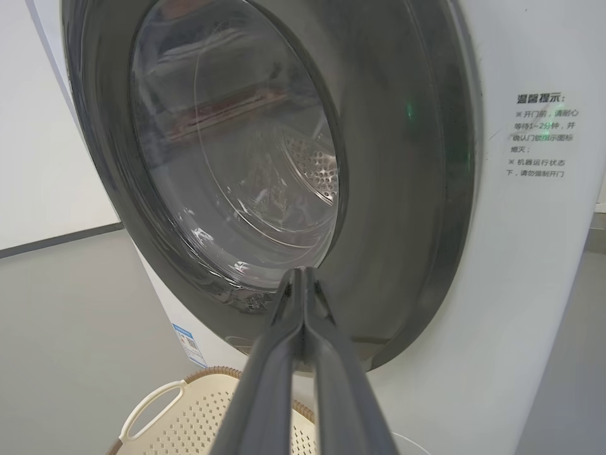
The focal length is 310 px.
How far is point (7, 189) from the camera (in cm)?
128.3
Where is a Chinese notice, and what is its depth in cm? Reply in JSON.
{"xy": [543, 130], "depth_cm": 15.6}
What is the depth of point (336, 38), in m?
0.167
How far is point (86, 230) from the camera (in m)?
1.427
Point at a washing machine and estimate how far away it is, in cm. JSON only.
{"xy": [356, 138], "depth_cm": 18.6}
